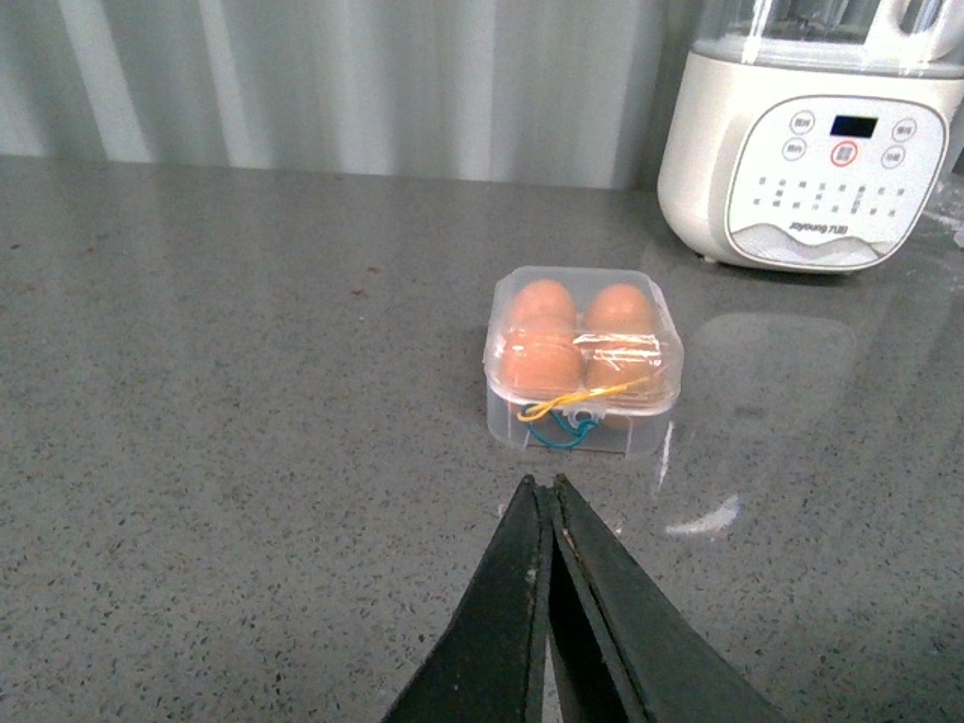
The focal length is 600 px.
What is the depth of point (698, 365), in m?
0.397
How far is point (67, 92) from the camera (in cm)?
70.9
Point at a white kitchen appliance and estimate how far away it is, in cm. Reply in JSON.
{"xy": [808, 142], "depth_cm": 44.5}
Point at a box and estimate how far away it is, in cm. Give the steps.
Location: (583, 342)
Edges: (486, 353), (681, 366)
Apparent span = sqrt((681 - 486)^2 + (366 - 353)^2) = 195 px
Actual span ≈ 9.8 cm
Depth = focal length * actual span / apparent span = 600 * 9.8 / 195 = 30.2 cm
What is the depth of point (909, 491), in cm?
30.0
